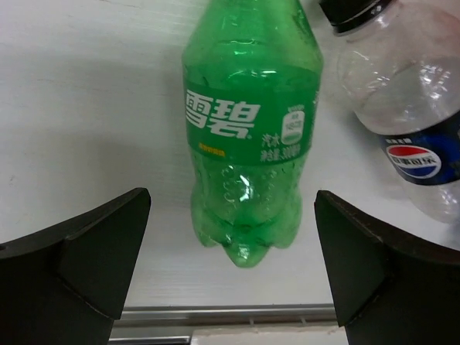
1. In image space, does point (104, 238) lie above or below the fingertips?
below
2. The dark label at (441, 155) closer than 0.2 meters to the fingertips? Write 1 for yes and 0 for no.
1
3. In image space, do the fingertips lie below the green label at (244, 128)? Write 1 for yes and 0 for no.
1
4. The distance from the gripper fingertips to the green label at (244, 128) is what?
4.5 centimeters
